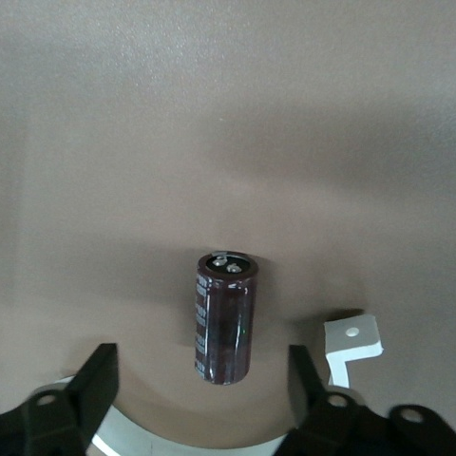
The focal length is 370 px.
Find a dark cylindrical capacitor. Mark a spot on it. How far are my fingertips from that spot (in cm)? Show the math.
Where the fingertips would meet: pixel (202, 371), depth ≈ 16.4 cm
Dark cylindrical capacitor: pixel (225, 299), depth ≈ 16.9 cm
Forward = object depth - fingertip depth = 16.9 - 16.4 = 0.5 cm
Right of the fingertips ≈ 1.0 cm
Down from the fingertips ≈ -3.1 cm
Distance = √(forward² + right² + down²) = √(0.5² + 1.0² + (-3.1)²) = 3.3 cm
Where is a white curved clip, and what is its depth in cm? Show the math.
Pixel: (351, 337)
Opposite edges: (326, 355), (382, 347)
Apparent span = √((382 - 326)² + (355 - 347)²) = 57 px
True span ≈ 2.6 cm
Depth = focal length · true span / apparent span = 370 · 2.6 / 57 = 16.9 cm
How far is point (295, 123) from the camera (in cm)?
16.2
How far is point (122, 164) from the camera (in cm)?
18.1
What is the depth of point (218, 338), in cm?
17.7
